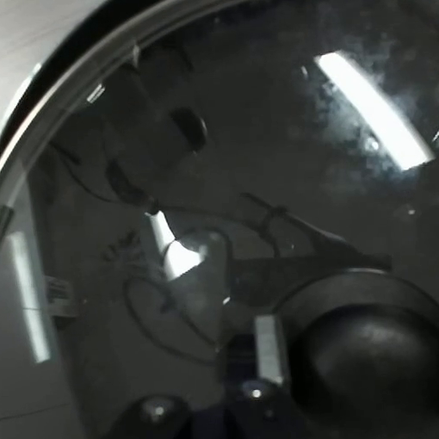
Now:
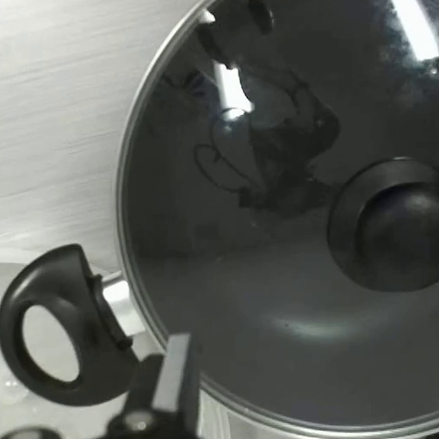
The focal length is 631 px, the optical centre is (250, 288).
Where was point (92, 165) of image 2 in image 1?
hidden
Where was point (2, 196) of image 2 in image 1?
out of view
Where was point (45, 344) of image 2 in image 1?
out of view
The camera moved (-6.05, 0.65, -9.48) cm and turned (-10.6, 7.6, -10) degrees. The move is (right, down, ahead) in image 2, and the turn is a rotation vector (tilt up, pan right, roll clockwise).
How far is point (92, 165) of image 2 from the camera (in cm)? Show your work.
In image 1: hidden, so can't triangulate
Depth: about 38.4 cm
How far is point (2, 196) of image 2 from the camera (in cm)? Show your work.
In image 1: out of view, so can't triangulate
Depth: about 38.5 cm
